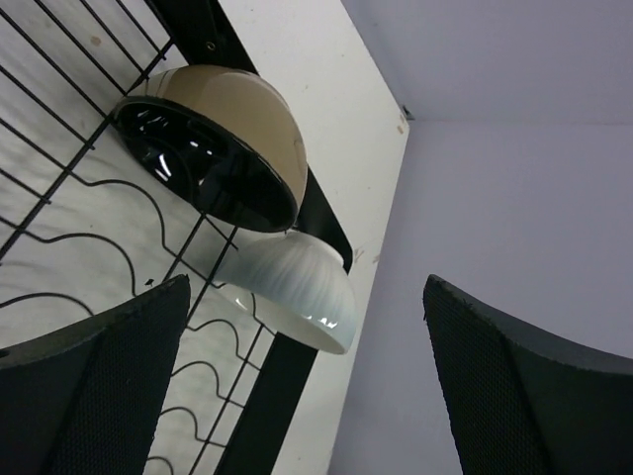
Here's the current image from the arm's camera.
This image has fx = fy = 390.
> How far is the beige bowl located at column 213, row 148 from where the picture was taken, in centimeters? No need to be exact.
about 24 cm
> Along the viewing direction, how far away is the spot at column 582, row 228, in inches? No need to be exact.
about 23 in
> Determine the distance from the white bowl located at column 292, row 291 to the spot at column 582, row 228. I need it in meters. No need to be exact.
about 0.54 m
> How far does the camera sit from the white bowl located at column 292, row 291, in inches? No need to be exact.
about 10 in
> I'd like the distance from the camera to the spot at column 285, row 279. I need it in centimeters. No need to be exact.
about 25 cm
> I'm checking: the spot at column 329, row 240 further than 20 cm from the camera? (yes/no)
yes
